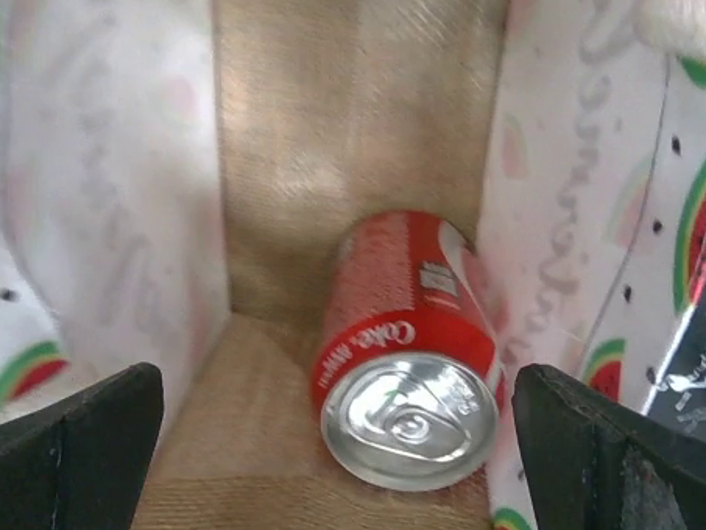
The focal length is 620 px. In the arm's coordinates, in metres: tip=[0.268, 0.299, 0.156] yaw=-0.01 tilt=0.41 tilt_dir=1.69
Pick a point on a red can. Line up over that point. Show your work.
Red can: pixel (410, 354)
Going straight down, the gripper lands at: (363, 199)
Error right in the picture ≈ 0.019 m
Error up in the picture ≈ -0.012 m
Picture right, in the arm's axes = (cos(yaw), sin(yaw)) = (cos(-0.01), sin(-0.01)) = (1.000, -0.010)
Picture up, in the arm's axes = (-sin(yaw), cos(yaw)) = (0.010, 1.000)
Move = error right × picture right + error up × picture up = 0.019 × (1.000, -0.010) + (-0.012) × (0.010, 1.000) = (0.019, -0.012) m
New position = tip + move = (0.268, 0.299) + (0.019, -0.012) = (0.287, 0.287) m
Length of the move = √(0.019² + (-0.012)²) = 0.022 m
Already lined up (within 0.02 m)? 0.022 ≥ 0.02, so no
